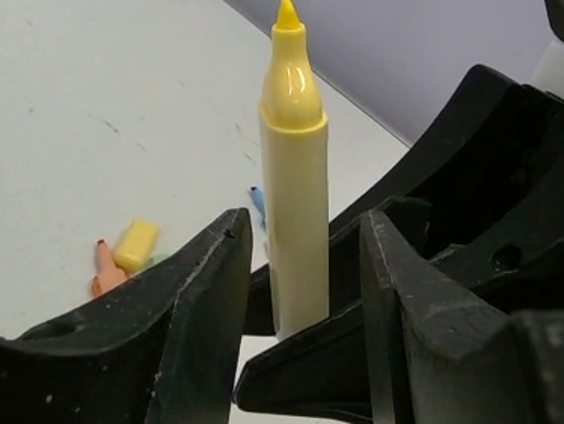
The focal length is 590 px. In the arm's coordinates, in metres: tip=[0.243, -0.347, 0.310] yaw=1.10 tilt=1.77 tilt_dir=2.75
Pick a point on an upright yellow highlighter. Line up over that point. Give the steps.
Upright yellow highlighter: pixel (291, 136)
Where the gripper would land: (303, 223)
Error right in the picture ≈ -0.013 m
Error up in the picture ≈ -0.001 m
Picture right, in the arm's axes = (cos(yaw), sin(yaw)) = (cos(1.10), sin(1.10)) = (0.454, 0.891)
Picture up, in the arm's axes = (-sin(yaw), cos(yaw)) = (-0.891, 0.454)
Move = error right × picture right + error up × picture up = -0.013 × (0.454, 0.891) + (-0.001) × (-0.891, 0.454) = (-0.005, -0.012) m
New position = tip + move = (0.243, -0.347) + (-0.005, -0.012) = (0.238, -0.359) m
Length of the move = √((-0.005)² + (-0.012)²) = 0.013 m
Lined up before the move (within 0.02 m)? 0.013 < 0.02, so yes
